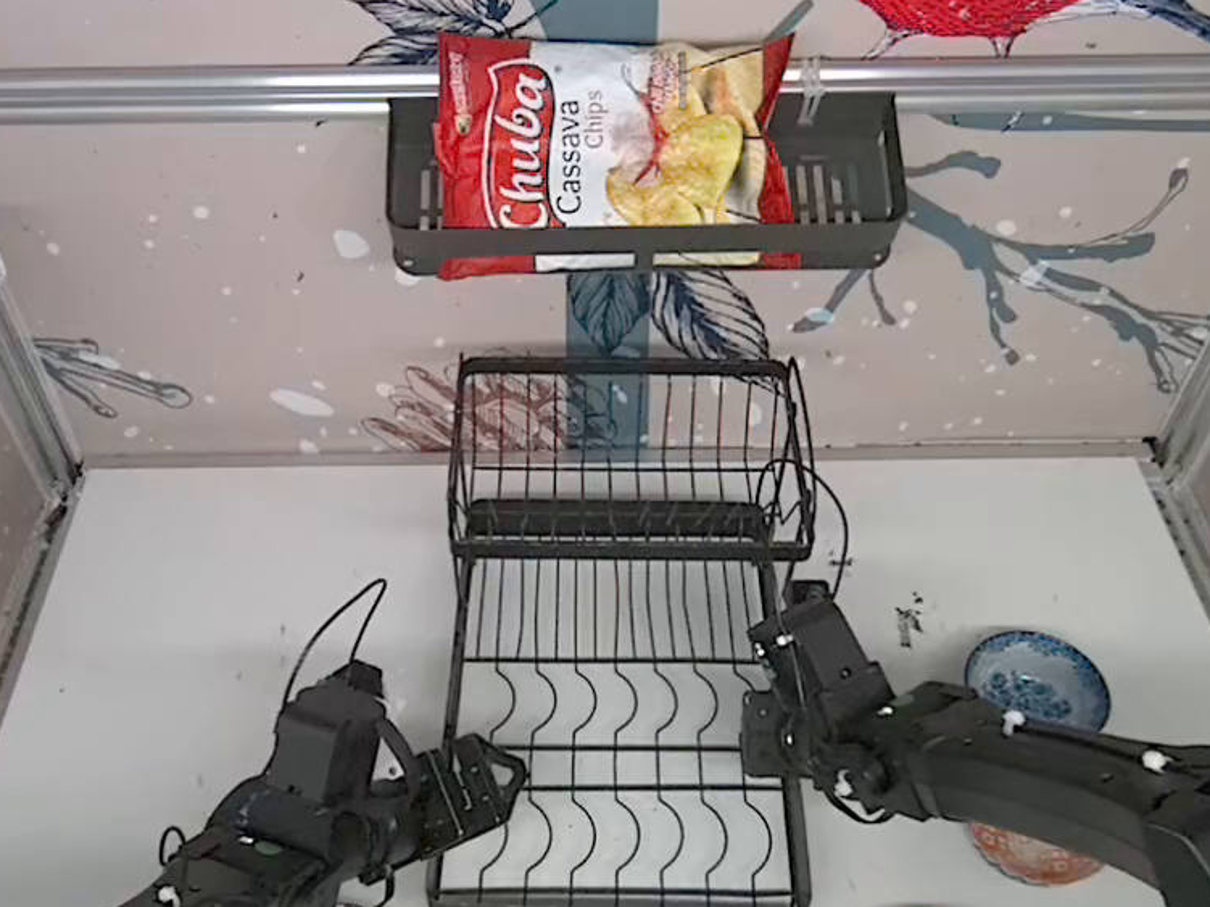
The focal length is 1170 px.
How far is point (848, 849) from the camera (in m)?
0.948
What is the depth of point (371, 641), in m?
0.821
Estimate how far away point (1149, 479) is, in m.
1.249
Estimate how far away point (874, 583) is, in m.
1.139
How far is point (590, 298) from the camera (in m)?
1.163
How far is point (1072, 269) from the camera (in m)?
1.135
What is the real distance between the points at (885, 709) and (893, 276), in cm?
57.9
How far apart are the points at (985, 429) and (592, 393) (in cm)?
43.8
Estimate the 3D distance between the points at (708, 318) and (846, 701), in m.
0.543
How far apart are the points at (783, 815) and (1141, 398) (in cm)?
65.4
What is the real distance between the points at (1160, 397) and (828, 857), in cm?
66.6
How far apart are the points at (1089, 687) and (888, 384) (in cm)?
38.8
